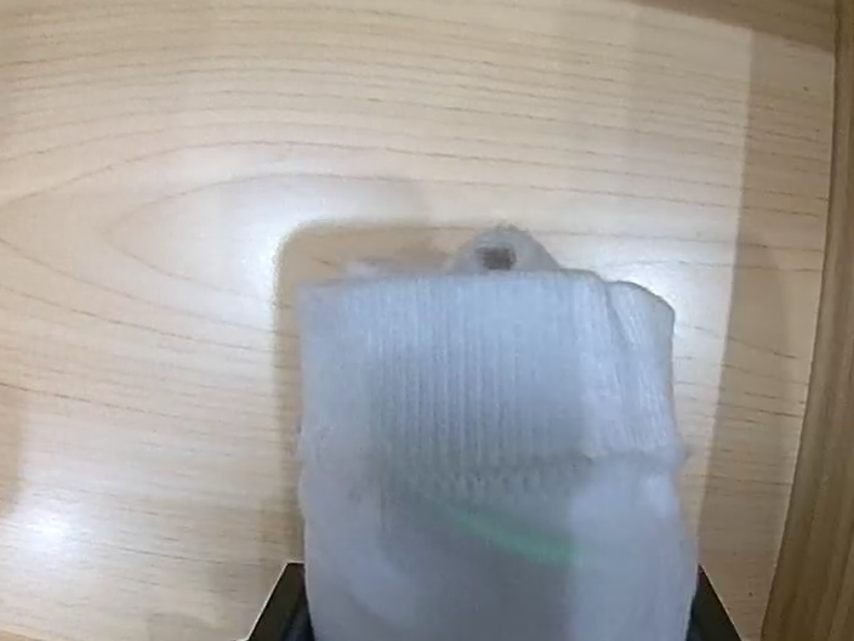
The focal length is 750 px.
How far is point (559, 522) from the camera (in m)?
0.075
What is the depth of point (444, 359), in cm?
7.8
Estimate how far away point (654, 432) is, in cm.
7.9
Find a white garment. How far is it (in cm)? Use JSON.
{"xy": [494, 532], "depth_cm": 7.6}
